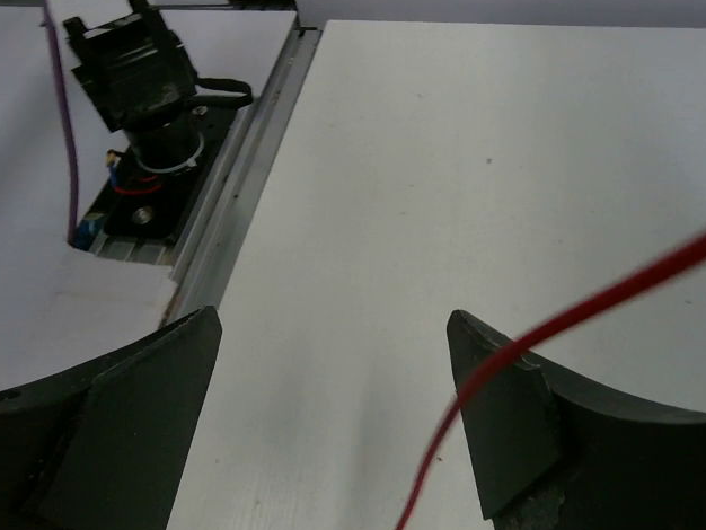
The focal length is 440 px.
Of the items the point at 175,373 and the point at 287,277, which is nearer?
the point at 175,373

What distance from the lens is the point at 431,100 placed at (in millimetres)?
478

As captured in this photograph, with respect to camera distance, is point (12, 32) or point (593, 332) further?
point (12, 32)

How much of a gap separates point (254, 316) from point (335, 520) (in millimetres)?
154

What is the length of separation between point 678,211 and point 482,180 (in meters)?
0.163

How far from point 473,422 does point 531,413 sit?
41 mm

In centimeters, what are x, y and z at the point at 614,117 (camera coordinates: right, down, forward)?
(26.2, -14.8, 44.2)

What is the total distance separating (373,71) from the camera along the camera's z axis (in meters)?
0.516

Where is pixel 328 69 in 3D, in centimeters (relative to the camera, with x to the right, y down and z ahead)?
(-2.9, -23.2, 52.4)

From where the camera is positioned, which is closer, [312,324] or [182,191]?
[312,324]

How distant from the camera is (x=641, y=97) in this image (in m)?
0.457

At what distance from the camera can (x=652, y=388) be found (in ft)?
0.948

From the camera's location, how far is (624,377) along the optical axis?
0.294m

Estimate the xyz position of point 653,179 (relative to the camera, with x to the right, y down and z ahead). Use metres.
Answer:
(0.268, -0.076, 0.392)

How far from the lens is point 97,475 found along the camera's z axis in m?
0.079

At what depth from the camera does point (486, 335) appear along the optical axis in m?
0.121

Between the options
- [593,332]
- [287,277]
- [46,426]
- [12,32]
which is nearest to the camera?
[46,426]

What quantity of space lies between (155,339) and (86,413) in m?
0.037

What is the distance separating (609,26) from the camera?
1.866 ft

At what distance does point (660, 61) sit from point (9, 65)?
80.6cm

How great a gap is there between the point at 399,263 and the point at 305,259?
79mm

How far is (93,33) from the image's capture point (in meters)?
0.313

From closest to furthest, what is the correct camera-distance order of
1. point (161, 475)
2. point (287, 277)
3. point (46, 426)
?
point (46, 426) < point (161, 475) < point (287, 277)
